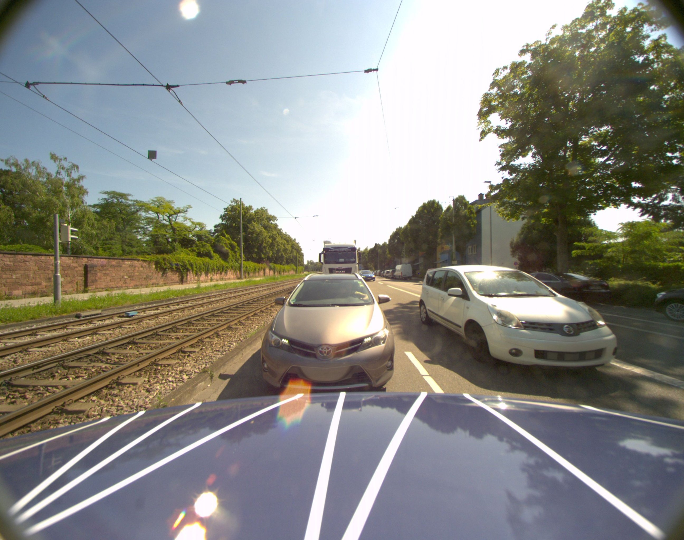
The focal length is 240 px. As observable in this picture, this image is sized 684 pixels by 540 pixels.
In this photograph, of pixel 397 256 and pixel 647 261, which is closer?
pixel 647 261

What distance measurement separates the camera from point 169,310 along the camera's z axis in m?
10.4

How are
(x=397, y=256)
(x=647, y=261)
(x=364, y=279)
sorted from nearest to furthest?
(x=647, y=261), (x=364, y=279), (x=397, y=256)

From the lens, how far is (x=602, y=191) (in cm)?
1313

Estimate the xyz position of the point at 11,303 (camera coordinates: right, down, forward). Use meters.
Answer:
(-14.18, 1.32, 10.27)

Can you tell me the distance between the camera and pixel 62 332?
6591 mm

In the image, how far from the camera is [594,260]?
17746mm

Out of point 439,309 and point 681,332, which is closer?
point 439,309

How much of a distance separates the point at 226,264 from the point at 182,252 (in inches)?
240

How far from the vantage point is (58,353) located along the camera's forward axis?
4.99 m

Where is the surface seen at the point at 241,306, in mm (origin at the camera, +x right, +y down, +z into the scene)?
(-4694, 1562, 11013)

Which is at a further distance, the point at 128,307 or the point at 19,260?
the point at 19,260

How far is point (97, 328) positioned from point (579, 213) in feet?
77.9

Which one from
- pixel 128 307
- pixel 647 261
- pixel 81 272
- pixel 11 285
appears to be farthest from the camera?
pixel 647 261

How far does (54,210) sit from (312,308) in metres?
34.5

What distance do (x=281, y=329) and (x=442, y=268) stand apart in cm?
3827

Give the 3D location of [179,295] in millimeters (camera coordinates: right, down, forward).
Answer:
(-8833, 1225, 12951)

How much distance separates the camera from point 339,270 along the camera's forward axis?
16116 millimetres

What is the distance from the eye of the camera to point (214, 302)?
518 inches

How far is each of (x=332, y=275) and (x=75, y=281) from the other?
14095 mm

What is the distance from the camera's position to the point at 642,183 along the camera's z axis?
11458mm

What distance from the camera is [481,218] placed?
31.2 meters

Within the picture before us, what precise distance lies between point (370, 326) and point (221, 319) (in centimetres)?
695
